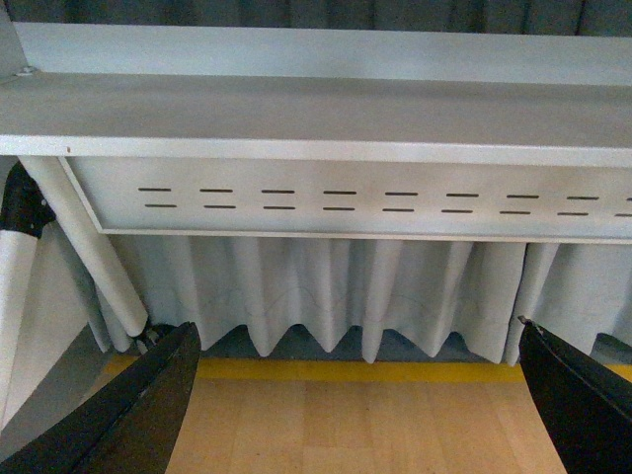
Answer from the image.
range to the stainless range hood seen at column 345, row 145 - Not found
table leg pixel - column 94, row 258
